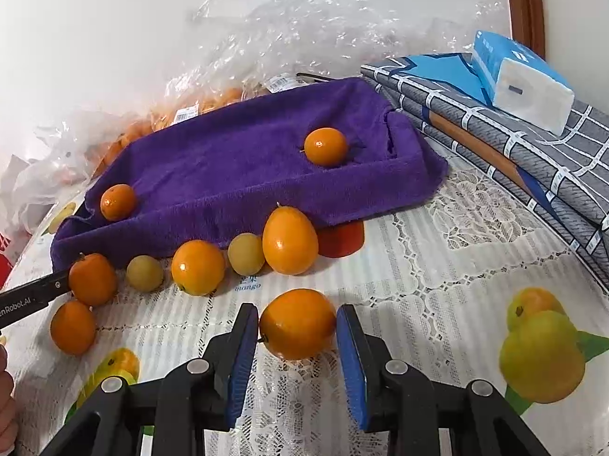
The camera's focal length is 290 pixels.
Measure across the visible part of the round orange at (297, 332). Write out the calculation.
Actual size ≈ 3.0 cm
Endpoints: (297, 289), (297, 360)
Apparent size = 360 − 289 = 71 px
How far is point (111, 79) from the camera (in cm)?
42.5
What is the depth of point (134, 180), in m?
0.327
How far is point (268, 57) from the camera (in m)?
0.384
